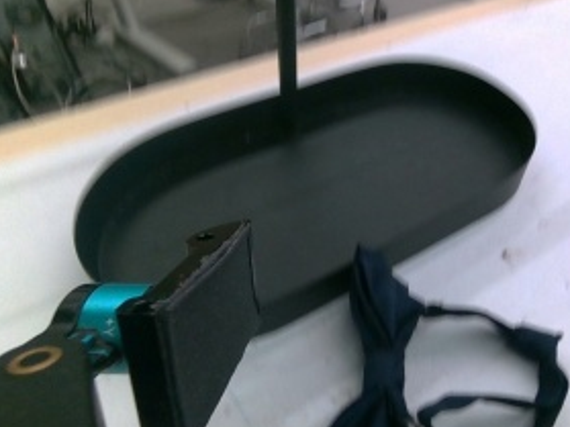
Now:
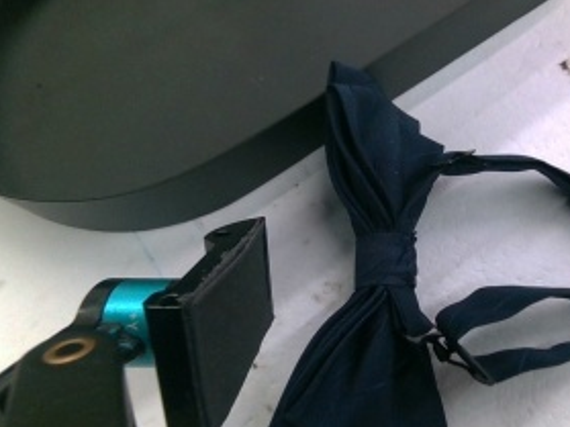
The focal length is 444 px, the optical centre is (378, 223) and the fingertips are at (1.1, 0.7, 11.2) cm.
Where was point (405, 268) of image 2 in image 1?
[397, 378]
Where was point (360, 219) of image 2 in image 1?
[368, 341]
